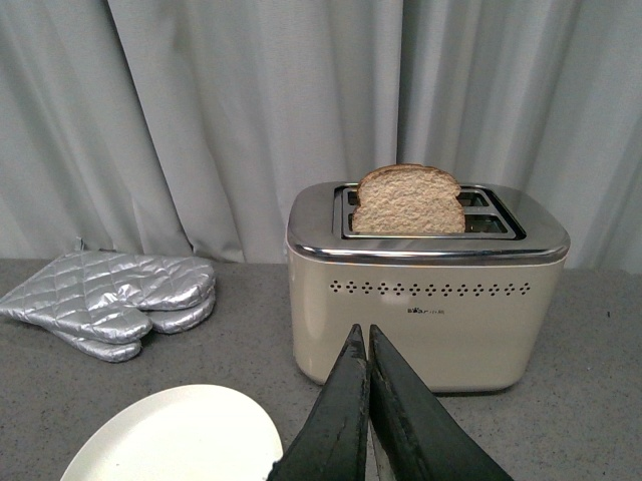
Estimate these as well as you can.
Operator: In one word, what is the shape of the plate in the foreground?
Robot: Round
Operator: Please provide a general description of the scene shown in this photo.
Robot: A cream-coloured appliance with a metallic top stands on a dark grey surface, with a slice of bread protruding from it. A silver quilted mitt and a pale dish lie on the same surface, and a light grey curtain hangs behind them. Dark gripper fingers extend into view from the bottom edge.
Operator: Does the camera see the beige toaster at (x=426, y=291) at a greater distance than the spot at (x=348, y=51)?
Robot: no
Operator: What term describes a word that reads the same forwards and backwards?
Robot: A palindrome
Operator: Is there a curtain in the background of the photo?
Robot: Yes, there is a curtain in the background.
